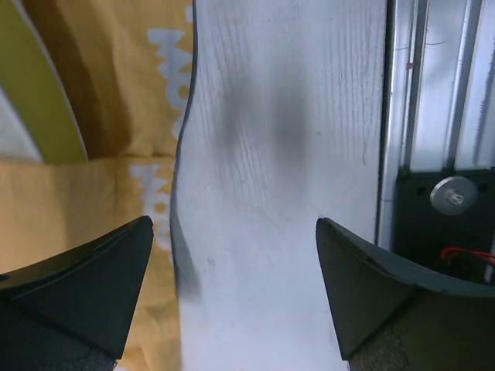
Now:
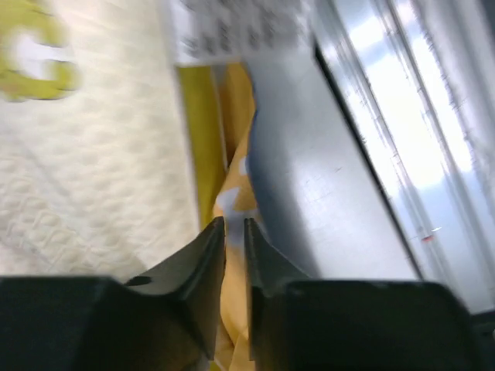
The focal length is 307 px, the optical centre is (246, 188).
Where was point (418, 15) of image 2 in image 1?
out of view
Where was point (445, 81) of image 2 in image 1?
out of view
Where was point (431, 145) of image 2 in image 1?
out of view
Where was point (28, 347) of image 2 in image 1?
on the gripper
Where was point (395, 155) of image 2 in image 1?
out of view
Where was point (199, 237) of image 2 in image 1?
on the gripper
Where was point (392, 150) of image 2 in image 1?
out of view
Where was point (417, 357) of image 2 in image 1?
on the gripper
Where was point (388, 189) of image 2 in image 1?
out of view
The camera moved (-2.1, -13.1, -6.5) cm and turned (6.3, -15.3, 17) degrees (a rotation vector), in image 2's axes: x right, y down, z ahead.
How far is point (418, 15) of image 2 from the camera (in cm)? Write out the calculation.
In image 1: out of view, so can't triangulate
Estimated depth ≈ 18.0 cm
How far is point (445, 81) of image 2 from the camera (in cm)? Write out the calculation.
In image 1: out of view, so can't triangulate
Estimated depth ≈ 18.9 cm
